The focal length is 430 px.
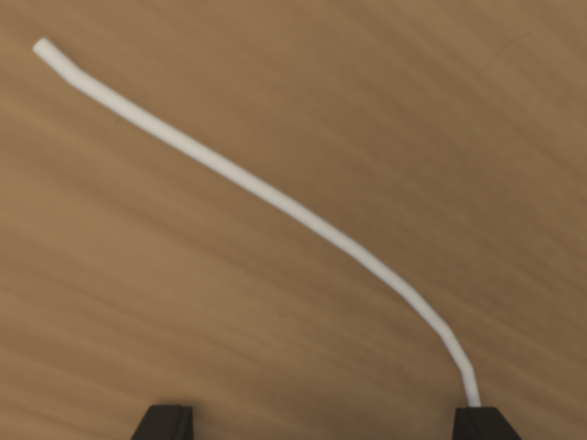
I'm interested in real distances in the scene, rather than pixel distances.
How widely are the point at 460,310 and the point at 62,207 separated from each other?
0.332 ft

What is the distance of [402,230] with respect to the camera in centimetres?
10.6

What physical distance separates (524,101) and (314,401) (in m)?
0.094

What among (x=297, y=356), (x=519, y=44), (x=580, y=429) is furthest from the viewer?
(x=580, y=429)

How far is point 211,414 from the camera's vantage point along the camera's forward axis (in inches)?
4.70

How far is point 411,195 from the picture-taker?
0.337ft

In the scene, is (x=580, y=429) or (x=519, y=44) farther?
(x=580, y=429)

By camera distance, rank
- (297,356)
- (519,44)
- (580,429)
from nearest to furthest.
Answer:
1. (519,44)
2. (297,356)
3. (580,429)

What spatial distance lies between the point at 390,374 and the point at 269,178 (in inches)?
2.62

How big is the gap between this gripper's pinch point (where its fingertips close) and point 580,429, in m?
0.089

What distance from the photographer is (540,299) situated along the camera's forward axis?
0.118m

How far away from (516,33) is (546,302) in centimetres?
7.1

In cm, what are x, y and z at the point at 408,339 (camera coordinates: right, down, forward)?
(3.1, 3.3, 11.8)

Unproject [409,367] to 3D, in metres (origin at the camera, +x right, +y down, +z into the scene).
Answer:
(0.033, 0.041, 0.121)

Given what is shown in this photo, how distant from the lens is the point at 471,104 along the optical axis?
0.316ft

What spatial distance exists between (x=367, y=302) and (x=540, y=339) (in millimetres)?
54

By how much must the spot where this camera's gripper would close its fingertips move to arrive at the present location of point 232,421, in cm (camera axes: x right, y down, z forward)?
(-2.5, 0.3, 0.8)

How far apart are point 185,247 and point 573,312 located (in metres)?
0.107

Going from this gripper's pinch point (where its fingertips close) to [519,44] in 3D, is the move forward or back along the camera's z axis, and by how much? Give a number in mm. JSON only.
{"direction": "back", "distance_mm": 20}

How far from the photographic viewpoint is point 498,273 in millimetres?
114

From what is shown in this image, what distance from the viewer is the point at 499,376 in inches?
4.99

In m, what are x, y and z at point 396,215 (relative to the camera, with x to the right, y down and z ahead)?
(0.025, -0.001, 0.104)

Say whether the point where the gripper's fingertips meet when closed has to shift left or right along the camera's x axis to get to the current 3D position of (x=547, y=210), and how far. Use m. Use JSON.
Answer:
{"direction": "right", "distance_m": 0.055}

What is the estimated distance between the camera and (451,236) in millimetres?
108

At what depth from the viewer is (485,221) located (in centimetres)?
10.8

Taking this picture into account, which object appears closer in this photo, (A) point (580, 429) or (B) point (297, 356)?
(B) point (297, 356)
